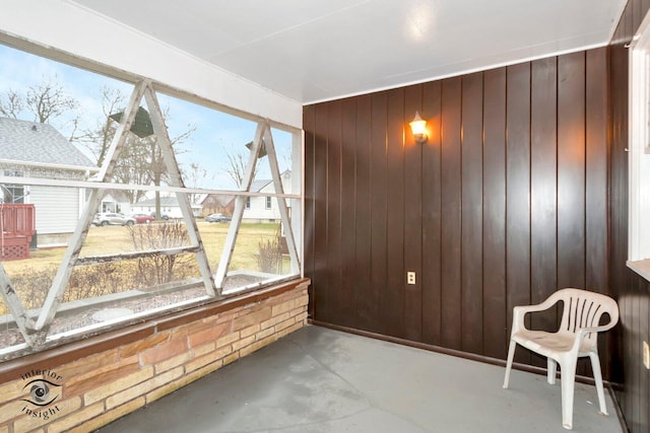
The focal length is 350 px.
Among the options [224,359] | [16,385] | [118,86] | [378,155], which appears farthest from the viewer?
[378,155]

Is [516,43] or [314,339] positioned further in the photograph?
[314,339]

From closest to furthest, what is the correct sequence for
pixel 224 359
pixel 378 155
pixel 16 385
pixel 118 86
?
pixel 16 385
pixel 118 86
pixel 224 359
pixel 378 155

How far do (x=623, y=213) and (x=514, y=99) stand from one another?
3.98 feet

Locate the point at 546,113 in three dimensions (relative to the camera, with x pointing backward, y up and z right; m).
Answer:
(-2.75, 0.82, 1.76)

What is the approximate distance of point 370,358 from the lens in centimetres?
312

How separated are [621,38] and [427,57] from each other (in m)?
1.24

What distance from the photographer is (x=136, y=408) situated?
2336 millimetres

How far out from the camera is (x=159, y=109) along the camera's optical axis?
2594mm

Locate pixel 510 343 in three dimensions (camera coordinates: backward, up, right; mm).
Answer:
(-2654, -973, 1421)

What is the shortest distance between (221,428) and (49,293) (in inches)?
51.8

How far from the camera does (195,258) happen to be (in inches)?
113

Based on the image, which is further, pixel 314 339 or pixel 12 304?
pixel 314 339

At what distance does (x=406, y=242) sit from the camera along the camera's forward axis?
3.38 meters

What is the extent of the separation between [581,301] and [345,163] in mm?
2365

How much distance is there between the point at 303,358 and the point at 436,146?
7.54 ft

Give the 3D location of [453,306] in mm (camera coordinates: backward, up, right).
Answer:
(-3148, -822, 1168)

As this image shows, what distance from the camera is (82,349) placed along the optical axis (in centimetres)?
204

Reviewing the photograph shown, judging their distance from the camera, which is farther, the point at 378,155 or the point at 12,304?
the point at 378,155

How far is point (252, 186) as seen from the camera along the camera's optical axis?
11.3 ft

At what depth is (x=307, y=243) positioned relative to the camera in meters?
4.04

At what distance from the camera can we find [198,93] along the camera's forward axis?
9.36ft

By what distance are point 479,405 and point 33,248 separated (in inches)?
118
